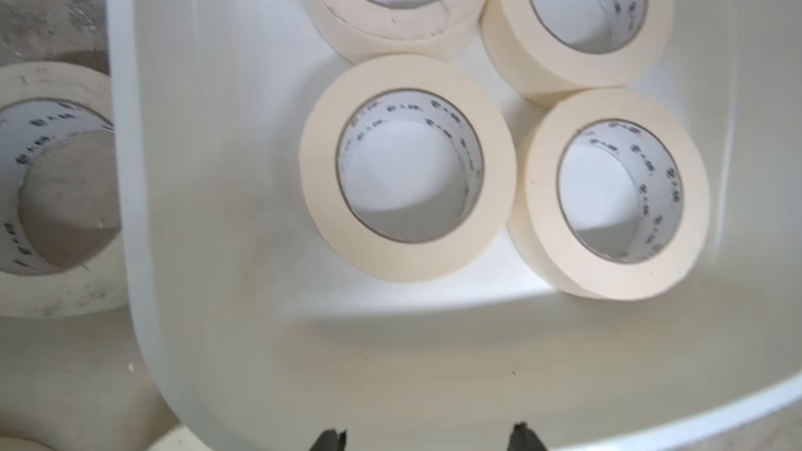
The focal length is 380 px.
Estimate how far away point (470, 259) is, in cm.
20.3
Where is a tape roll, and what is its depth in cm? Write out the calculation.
Location: (396, 97)
Edge pixels: (396, 56), (420, 280)
Apparent span = √((420 - 396)² + (280 - 56)²) = 225 px
Real span ≈ 11.5 cm
Depth = focal length × real span / apparent span = 380 × 11.5 / 225 = 19.4 cm
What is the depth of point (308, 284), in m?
0.222
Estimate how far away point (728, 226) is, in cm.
24.0
